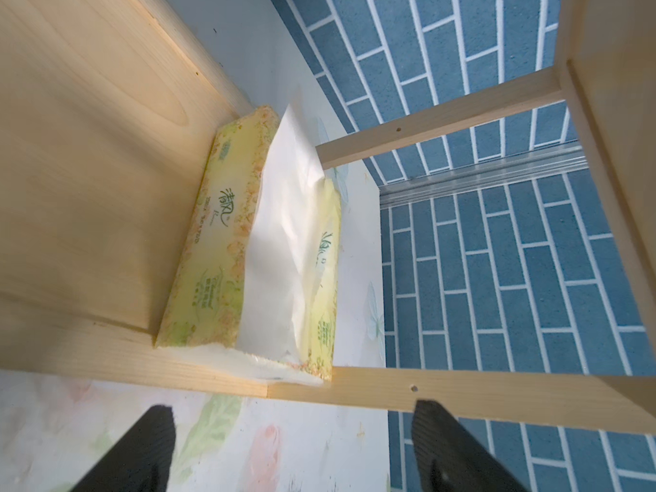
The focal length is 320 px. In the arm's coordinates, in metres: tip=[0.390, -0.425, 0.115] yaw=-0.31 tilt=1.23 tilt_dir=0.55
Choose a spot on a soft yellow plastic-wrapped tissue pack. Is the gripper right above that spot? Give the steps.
Soft yellow plastic-wrapped tissue pack: pixel (202, 318)
Spot straight below the gripper: (104, 388)
Offset right in the picture: about 0.012 m
Offset up in the picture: about 0.026 m
Picture right, in the arm's axes = (cos(yaw), sin(yaw)) = (cos(-0.31), sin(-0.31)) = (0.952, -0.305)
Picture up, in the arm's axes = (-sin(yaw), cos(yaw)) = (0.305, 0.952)
Move = offset right * picture right + offset up * picture up = 0.012 * (0.952, -0.305) + 0.026 * (0.305, 0.952) = (0.019, 0.021) m
New position = tip + move = (0.390, -0.425) + (0.019, 0.021) = (0.409, -0.404) m
Length of the move = sqrt(0.019^2 + 0.021^2) = 0.028 m
Lined up (within 0.02 m)? 0.028 >= 0.02, so no
